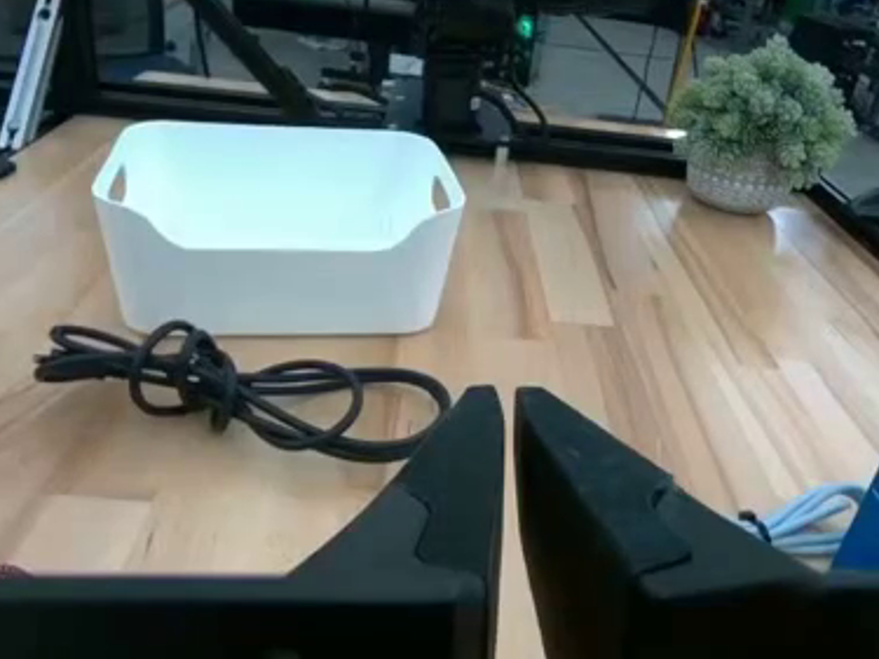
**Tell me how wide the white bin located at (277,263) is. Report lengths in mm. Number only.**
183

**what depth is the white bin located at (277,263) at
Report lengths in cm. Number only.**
39.6

